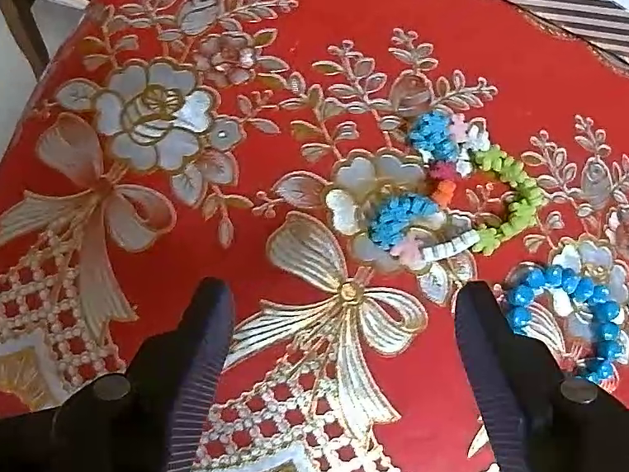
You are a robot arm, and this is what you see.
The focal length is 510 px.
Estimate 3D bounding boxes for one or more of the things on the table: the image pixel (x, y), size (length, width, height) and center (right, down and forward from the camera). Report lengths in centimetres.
1. multicolored beaded bracelet: [451, 147], [6.7, 6.5, 1.6], [6.2, -1.3, 20.0] cm

